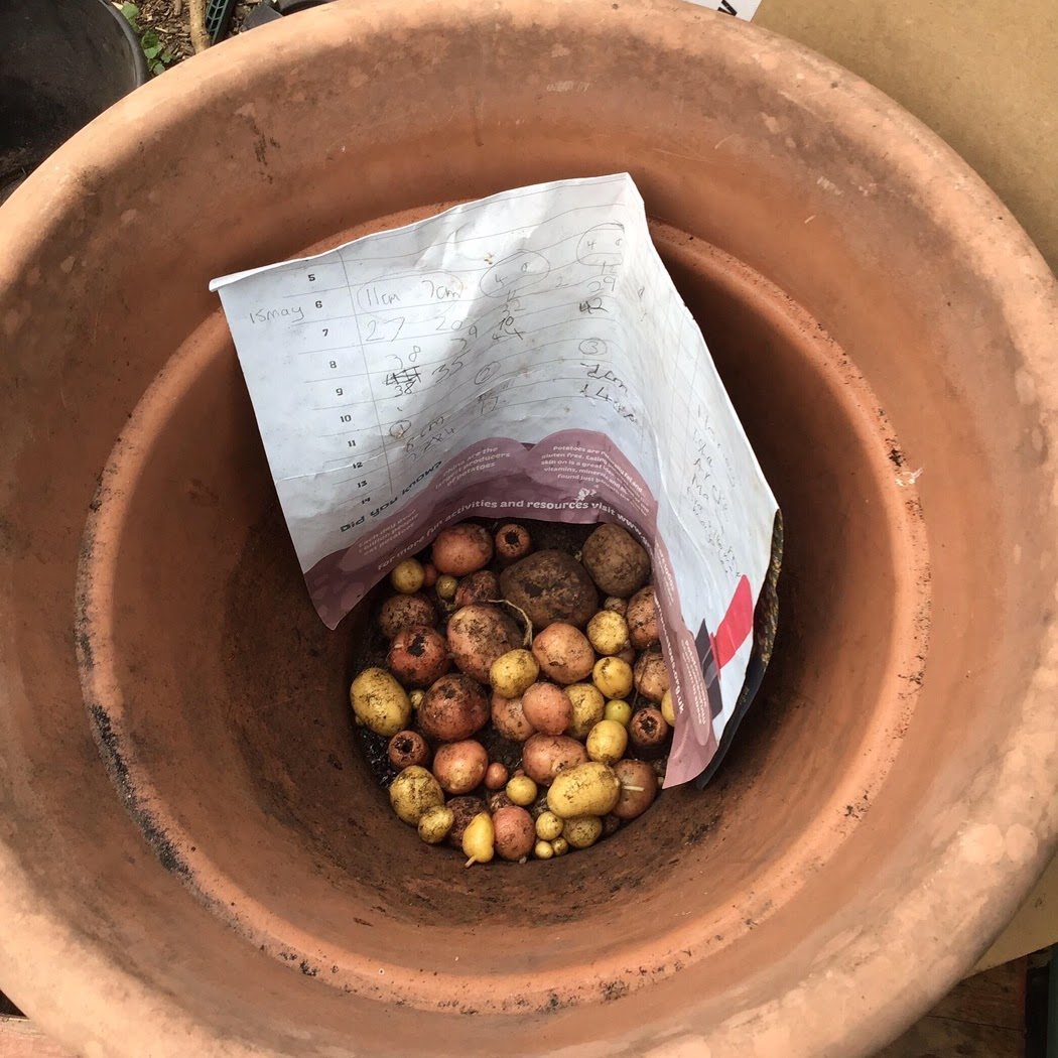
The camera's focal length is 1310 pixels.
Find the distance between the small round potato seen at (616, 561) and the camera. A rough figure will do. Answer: 94 centimeters
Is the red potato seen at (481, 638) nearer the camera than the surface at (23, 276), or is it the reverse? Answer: The surface at (23, 276)
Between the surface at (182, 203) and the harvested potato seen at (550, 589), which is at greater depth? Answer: The harvested potato seen at (550, 589)
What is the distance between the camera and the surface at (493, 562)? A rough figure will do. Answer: 99 centimeters
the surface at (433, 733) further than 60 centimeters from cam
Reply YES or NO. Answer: YES
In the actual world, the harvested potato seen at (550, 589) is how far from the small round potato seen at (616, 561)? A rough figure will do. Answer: 5 centimeters
